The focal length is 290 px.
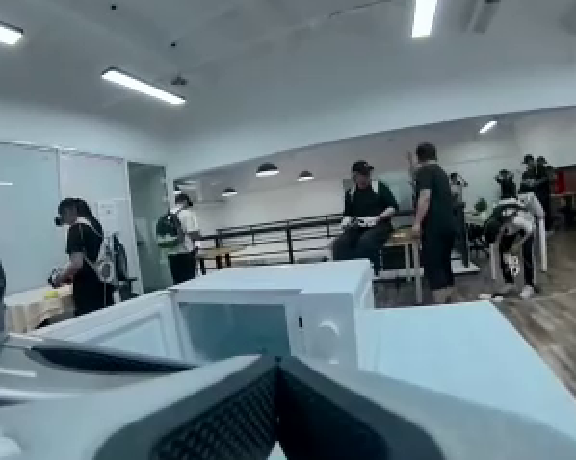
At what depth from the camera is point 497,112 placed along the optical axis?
10.666 ft

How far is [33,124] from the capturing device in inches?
102.64

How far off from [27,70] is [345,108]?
13.712ft

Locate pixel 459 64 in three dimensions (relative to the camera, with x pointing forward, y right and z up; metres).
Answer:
(3.345, 2.396, 2.262)

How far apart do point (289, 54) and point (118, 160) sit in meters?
3.005

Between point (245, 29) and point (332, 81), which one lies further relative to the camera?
point (332, 81)

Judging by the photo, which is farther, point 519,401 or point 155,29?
point 155,29

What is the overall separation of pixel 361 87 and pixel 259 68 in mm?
1646

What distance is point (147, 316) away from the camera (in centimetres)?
58.2

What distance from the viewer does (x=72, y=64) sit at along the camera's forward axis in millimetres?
2902

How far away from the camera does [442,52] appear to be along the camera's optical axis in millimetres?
3400

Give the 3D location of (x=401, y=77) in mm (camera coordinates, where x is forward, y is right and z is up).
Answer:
(3613, 1601, 2108)

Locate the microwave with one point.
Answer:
(262,310)

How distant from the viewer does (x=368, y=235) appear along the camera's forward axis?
9.346ft

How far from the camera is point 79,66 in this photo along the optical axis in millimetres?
2991

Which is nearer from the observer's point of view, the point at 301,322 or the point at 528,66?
the point at 301,322

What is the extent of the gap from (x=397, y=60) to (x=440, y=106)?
89.4cm

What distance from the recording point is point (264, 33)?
3.367m
